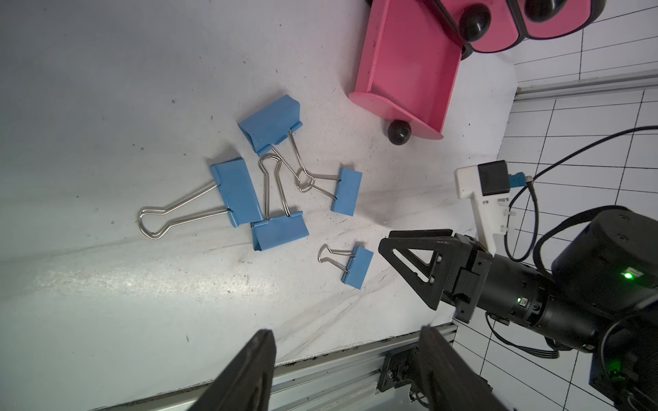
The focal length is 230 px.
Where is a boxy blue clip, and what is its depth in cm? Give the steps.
Pixel: (266, 126)
Edge pixels: (249, 140), (300, 108)
Size in pixels = √((300 − 249)² + (140 − 108)²) = 60 px
Physical size ≈ 5.2 cm
Depth = focal length × physical size / size in pixels = 230 × 5.2 / 60 = 19.9 cm
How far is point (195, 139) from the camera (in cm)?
17.2
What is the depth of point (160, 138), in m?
0.158
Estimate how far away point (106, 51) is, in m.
0.134
